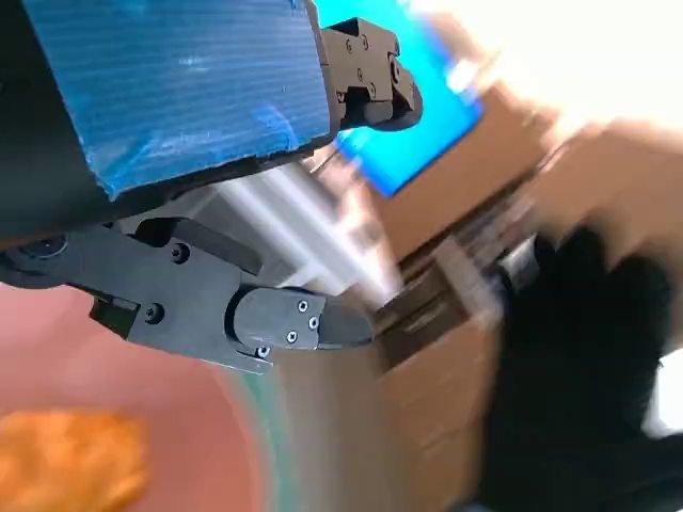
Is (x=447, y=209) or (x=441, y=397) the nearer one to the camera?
(x=441, y=397)

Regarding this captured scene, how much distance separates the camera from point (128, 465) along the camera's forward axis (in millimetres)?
226

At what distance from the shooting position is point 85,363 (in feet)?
0.809

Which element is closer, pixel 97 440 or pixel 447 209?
pixel 97 440

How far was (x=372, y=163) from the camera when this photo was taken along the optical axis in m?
1.234

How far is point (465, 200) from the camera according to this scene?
3.919 metres

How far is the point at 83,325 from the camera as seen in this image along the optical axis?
0.237 metres

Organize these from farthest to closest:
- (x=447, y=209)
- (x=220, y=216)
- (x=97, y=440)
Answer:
(x=447, y=209), (x=220, y=216), (x=97, y=440)

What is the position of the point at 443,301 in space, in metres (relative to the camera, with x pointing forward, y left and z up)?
(3.078, -0.758, -0.313)

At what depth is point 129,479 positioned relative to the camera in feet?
0.735

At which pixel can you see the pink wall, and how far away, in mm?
(204,428), 261 mm

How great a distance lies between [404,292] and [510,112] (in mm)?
1998

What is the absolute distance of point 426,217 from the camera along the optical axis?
392.6 centimetres

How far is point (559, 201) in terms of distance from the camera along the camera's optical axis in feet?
9.554

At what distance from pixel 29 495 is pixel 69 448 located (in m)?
0.023

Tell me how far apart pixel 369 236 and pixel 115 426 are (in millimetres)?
1250

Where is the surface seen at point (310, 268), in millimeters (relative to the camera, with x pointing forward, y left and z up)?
(1137, 82, -26)

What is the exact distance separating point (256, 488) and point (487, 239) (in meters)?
3.392
